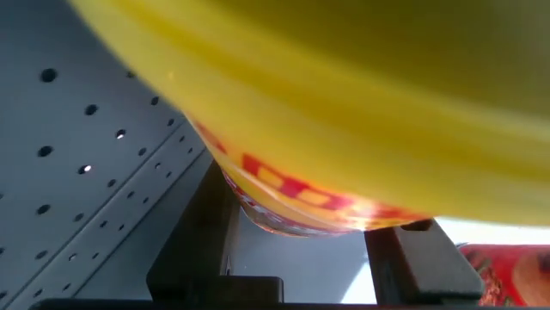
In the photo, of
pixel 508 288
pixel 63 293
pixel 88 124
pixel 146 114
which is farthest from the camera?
pixel 508 288

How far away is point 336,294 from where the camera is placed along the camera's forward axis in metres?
0.202

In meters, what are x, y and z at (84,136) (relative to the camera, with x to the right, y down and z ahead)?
(-0.085, -0.009, 0.123)

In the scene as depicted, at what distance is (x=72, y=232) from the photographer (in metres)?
0.153

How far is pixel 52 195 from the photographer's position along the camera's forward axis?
12.7cm

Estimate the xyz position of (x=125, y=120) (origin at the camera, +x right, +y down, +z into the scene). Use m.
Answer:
(-0.075, -0.018, 0.138)

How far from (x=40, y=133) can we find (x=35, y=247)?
6.9 cm

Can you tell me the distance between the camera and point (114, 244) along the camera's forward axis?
196mm

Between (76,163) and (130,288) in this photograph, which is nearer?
(76,163)

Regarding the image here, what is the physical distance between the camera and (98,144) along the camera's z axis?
0.132 m

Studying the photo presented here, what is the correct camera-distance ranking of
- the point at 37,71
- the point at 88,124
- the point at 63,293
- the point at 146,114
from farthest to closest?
1. the point at 63,293
2. the point at 146,114
3. the point at 88,124
4. the point at 37,71

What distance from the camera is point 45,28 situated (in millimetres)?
87

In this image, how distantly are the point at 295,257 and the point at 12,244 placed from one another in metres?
0.160

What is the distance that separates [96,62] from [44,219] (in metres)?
0.081

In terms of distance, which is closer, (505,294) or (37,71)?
(37,71)

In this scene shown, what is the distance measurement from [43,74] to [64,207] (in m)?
0.074

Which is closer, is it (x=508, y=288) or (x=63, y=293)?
(x=63, y=293)

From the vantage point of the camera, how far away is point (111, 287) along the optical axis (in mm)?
193

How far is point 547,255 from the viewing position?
0.776ft

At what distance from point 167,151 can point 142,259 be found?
8.3 cm

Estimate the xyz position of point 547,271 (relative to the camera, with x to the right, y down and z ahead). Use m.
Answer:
(0.227, 0.096, 0.231)

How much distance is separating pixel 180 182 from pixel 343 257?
13.9 centimetres

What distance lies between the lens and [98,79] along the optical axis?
11.3cm
